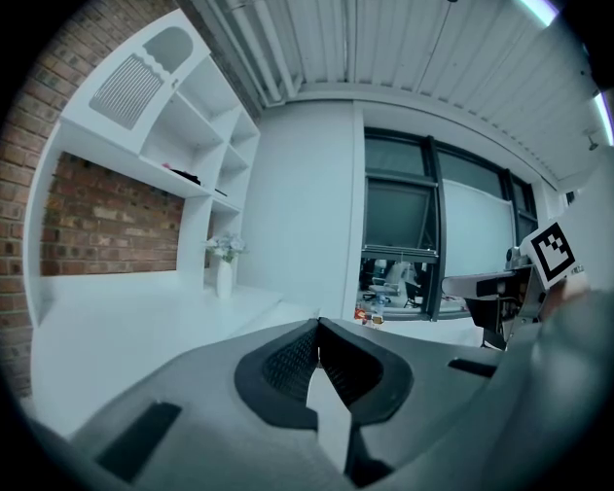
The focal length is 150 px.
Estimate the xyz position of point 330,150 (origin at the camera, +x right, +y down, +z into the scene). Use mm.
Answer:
(205, -864, 1187)

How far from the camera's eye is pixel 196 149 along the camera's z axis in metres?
0.683

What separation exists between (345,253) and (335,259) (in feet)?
0.309

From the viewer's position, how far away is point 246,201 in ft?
4.174

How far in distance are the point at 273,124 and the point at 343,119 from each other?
2.383ft

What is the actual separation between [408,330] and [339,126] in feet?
6.541

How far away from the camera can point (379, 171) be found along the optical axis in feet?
4.430

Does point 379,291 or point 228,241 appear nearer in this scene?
point 228,241

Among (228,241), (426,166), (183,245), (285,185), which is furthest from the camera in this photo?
(426,166)

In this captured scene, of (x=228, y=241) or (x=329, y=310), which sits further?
(x=329, y=310)

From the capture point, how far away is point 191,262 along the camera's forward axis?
66.5cm

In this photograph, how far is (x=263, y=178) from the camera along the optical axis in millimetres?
1262

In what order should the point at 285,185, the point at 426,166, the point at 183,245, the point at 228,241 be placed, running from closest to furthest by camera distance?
the point at 228,241 → the point at 183,245 → the point at 285,185 → the point at 426,166

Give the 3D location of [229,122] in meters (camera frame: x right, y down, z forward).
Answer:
(-0.475, -0.740, 0.683)

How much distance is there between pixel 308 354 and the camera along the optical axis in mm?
88

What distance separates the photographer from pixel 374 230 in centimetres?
139.9

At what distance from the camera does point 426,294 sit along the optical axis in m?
1.332

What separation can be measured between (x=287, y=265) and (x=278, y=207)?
493mm

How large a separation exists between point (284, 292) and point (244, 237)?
23.04 inches

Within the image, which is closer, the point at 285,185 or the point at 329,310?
the point at 329,310

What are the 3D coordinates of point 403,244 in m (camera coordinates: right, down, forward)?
(0.996, -0.012, 1.358)

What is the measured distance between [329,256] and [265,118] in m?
1.681

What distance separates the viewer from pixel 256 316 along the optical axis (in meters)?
0.523
